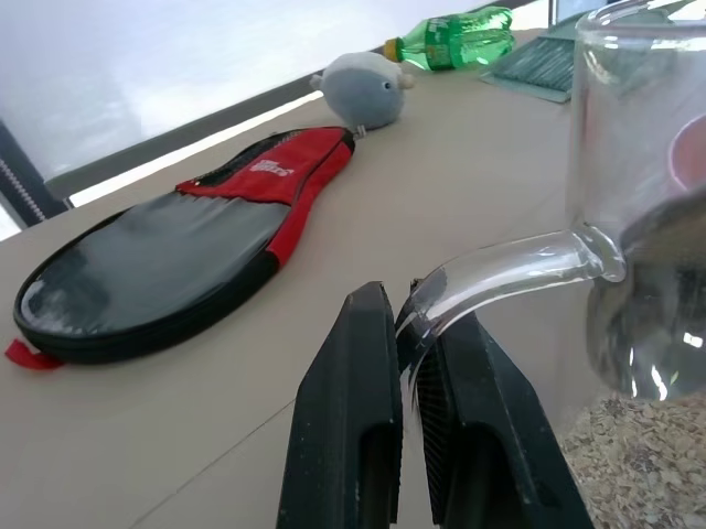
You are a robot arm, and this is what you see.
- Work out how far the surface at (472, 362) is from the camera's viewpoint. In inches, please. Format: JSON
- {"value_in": 2.7}
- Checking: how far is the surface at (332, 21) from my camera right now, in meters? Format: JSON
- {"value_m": 0.720}
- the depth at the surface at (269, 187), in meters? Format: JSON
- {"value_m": 0.326}
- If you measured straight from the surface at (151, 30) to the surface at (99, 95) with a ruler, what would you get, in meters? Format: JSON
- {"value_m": 0.112}
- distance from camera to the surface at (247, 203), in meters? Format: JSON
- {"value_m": 0.319}
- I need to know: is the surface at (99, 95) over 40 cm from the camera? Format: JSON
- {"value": true}
